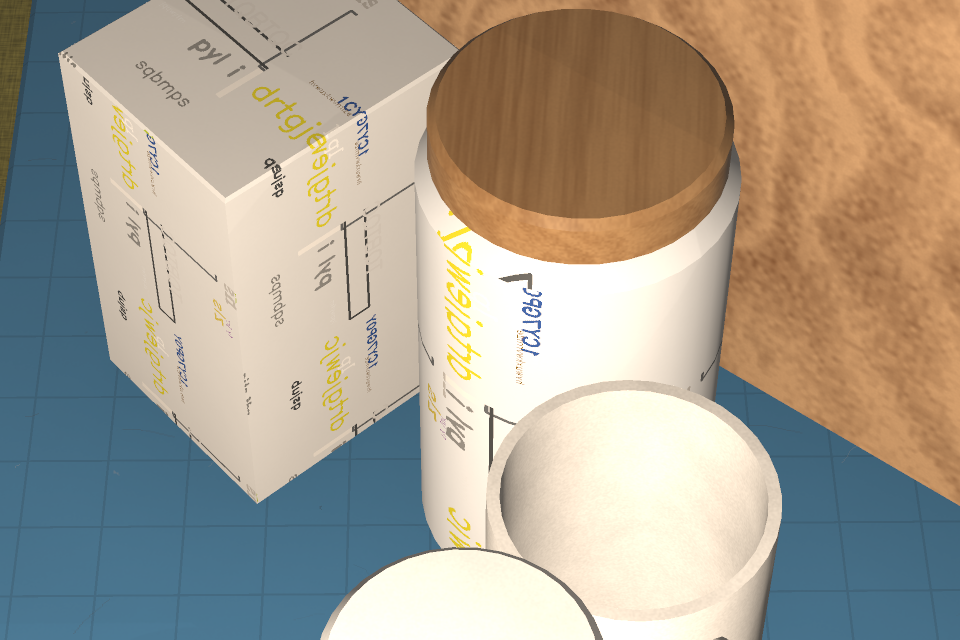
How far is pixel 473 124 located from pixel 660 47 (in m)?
0.049

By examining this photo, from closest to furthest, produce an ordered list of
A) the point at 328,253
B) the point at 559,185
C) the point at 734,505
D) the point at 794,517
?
1. the point at 559,185
2. the point at 734,505
3. the point at 328,253
4. the point at 794,517

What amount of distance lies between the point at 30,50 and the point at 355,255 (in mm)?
198

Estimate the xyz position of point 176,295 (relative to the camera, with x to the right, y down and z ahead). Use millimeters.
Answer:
(-77, -6, 663)

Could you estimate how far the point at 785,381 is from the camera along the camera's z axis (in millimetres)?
716

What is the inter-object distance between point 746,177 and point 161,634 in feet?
0.629

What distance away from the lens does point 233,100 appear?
62.6cm

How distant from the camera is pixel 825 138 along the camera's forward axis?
64.0cm

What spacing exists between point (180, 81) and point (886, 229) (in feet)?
0.584

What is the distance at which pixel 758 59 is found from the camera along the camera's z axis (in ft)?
2.091

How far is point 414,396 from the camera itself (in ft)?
2.374

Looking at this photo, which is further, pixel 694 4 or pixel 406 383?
pixel 406 383

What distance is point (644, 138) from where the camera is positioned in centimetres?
57.9

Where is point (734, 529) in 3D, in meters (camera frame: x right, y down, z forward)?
(0.060, 0.049, 0.612)

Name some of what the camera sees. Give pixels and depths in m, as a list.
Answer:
- jar (564, 233): 0.565 m

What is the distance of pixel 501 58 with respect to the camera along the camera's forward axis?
59.4 centimetres

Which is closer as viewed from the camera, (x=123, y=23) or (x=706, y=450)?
(x=706, y=450)

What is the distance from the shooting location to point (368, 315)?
68.0 cm
